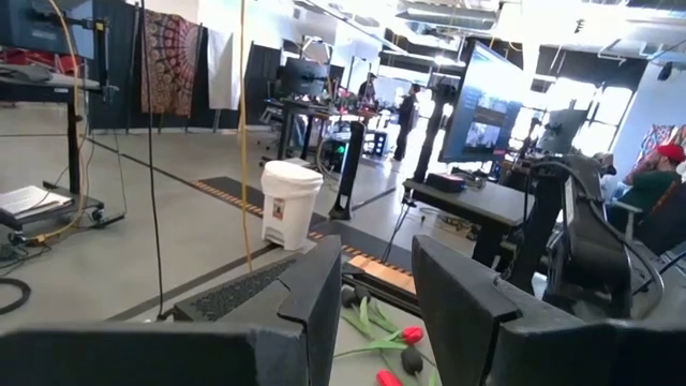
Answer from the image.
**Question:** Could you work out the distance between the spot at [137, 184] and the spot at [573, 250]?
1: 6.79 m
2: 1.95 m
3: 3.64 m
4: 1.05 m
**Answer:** 3: 3.64 m

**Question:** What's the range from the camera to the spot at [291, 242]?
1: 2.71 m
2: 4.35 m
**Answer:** 1: 2.71 m

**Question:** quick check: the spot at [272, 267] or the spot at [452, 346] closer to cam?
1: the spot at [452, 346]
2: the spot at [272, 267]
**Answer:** 1: the spot at [452, 346]

